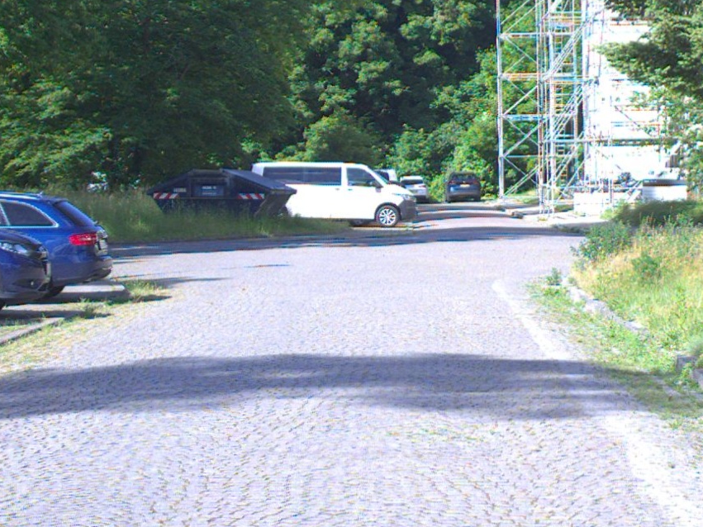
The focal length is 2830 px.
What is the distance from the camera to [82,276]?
37.1 m

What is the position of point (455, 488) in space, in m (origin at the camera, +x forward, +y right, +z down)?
(13.78, 0.51, 1.09)

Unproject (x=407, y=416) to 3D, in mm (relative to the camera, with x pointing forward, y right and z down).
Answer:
(17956, 355, 963)

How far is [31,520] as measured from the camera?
505 inches

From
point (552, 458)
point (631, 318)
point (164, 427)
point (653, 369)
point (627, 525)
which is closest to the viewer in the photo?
point (627, 525)

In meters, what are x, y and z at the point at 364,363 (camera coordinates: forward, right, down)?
(22.88, 0.11, 0.80)

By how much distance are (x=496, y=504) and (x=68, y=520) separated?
2.02 metres

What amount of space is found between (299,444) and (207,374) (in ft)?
19.0

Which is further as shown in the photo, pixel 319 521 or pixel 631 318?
pixel 631 318

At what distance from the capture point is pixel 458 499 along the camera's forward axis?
1345cm

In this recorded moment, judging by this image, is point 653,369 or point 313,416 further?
point 653,369

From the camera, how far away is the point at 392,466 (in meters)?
14.9

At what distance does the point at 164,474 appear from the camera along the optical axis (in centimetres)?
1473

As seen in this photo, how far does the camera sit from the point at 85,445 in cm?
1653

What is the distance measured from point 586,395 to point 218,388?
8.66 feet

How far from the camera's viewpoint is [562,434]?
16.7 m

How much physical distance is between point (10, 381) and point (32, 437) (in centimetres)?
521

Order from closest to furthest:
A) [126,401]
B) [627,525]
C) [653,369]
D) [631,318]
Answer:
[627,525] → [126,401] → [653,369] → [631,318]

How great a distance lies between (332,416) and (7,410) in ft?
8.84

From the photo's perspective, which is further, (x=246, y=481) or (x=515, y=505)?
(x=246, y=481)

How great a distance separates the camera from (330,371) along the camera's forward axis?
2186 centimetres

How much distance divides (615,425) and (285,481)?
3726mm

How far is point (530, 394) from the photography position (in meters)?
19.9
